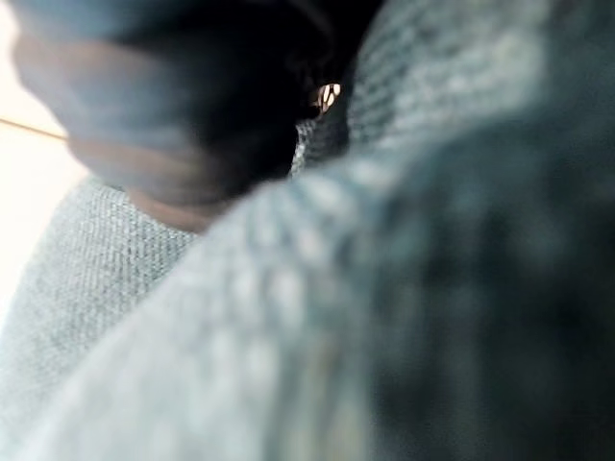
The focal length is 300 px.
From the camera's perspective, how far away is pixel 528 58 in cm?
4.0

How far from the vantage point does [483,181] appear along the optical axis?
0.045 m

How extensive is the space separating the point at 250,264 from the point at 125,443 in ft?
0.193

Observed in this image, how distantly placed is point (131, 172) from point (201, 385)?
5.8 centimetres

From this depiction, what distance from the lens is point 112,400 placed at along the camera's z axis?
0.296 feet

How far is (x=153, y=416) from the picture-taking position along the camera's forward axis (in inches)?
3.14

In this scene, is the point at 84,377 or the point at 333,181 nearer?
the point at 333,181

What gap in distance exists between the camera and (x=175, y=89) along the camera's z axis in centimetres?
6.1

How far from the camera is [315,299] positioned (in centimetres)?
5.7

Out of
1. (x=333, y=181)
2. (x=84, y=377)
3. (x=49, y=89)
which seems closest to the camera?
(x=333, y=181)

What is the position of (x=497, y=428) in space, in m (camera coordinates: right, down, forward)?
(0.020, 0.018, 0.030)

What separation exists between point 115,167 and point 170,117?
0.027 meters

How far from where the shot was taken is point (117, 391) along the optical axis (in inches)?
3.62

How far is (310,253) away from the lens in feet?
0.203

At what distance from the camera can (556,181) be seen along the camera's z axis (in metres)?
0.041

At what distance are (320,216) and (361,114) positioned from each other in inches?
0.87

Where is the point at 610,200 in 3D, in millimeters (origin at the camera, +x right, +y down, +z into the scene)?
(43, -6, 40)

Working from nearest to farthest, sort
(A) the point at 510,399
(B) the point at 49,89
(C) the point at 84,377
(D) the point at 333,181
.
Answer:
(A) the point at 510,399 → (D) the point at 333,181 → (B) the point at 49,89 → (C) the point at 84,377

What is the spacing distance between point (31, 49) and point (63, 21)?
0.056 feet

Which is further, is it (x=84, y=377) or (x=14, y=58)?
(x=84, y=377)

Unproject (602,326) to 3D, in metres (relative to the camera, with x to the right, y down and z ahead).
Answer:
(0.042, 0.011, 0.041)

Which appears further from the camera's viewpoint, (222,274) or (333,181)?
(222,274)
